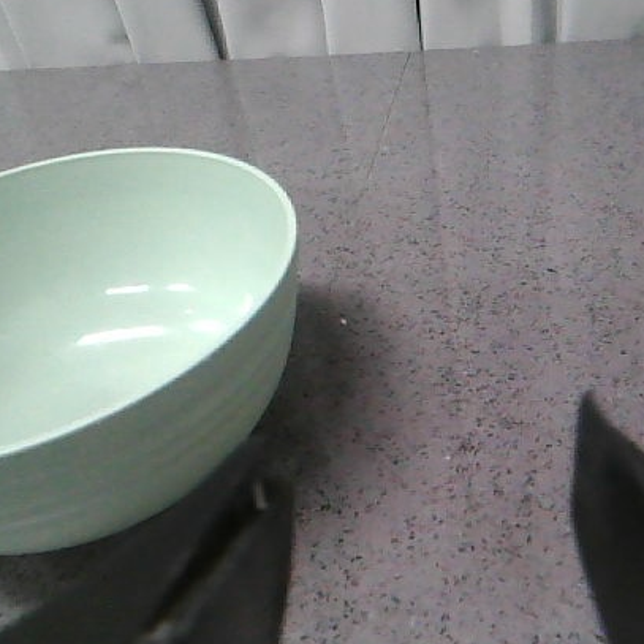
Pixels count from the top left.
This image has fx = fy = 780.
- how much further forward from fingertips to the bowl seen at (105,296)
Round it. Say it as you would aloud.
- Twenty-six centimetres.
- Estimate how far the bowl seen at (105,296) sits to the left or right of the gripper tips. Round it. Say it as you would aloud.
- Left by sixteen centimetres.
